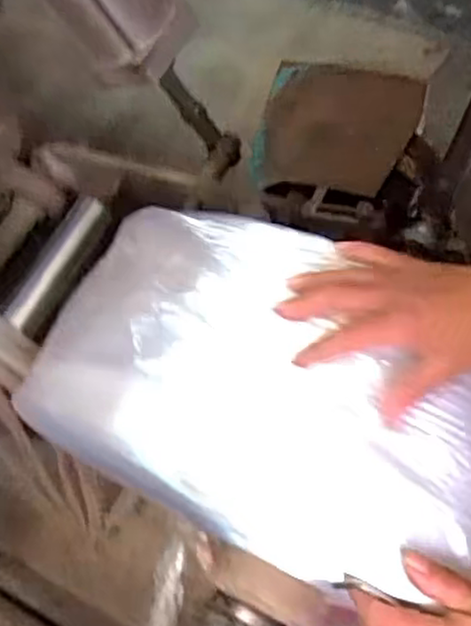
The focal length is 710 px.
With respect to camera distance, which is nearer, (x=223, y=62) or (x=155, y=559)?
(x=155, y=559)

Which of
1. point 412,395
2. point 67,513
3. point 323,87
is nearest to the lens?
point 412,395

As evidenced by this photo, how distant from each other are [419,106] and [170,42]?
1.055ft

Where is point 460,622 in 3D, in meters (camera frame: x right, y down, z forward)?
(0.132, 0.182, 0.416)

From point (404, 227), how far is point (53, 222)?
1.760 feet

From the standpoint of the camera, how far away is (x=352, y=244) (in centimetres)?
49.4

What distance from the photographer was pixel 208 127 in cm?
93.4

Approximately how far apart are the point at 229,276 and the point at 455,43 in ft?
3.502

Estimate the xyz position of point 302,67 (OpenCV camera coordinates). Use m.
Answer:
(0.088, -0.324, 0.917)

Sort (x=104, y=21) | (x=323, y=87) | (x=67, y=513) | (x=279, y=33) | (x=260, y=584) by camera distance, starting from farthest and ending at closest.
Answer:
(x=279, y=33) → (x=67, y=513) → (x=323, y=87) → (x=104, y=21) → (x=260, y=584)

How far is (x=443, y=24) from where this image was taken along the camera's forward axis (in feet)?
4.476

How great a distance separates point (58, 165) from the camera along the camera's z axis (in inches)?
41.07

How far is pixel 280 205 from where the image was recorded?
84.1cm

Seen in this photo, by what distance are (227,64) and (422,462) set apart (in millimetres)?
1262

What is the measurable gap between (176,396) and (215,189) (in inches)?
19.62

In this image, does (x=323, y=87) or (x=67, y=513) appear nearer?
(x=323, y=87)

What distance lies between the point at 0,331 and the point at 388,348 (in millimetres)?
464

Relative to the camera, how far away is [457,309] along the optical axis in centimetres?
42.3

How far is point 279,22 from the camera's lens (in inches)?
58.90

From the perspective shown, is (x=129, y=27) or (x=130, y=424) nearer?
(x=130, y=424)

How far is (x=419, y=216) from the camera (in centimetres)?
79.6

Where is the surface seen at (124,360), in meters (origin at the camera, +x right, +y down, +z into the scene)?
(-0.074, 0.032, 0.489)

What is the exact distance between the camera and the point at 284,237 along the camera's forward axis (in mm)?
514
